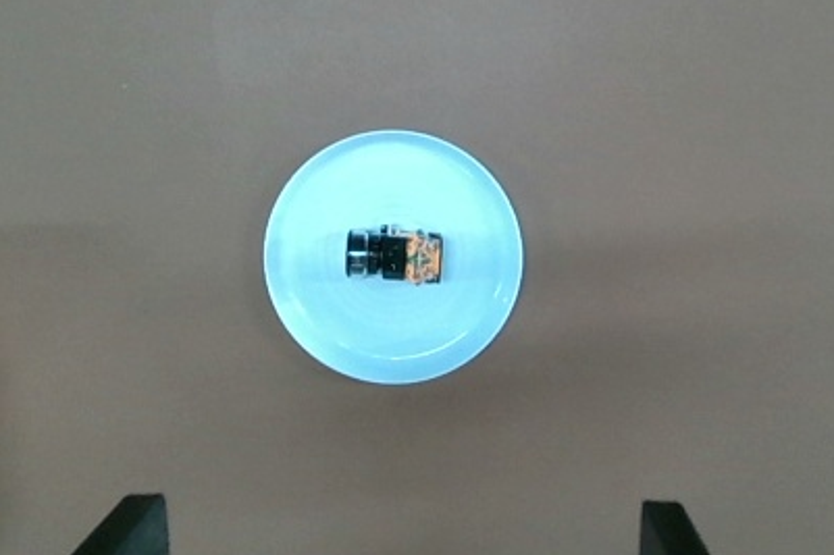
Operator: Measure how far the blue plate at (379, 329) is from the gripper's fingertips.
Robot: 434 millimetres
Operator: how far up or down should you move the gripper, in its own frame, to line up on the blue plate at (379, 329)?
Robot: 65 millimetres down
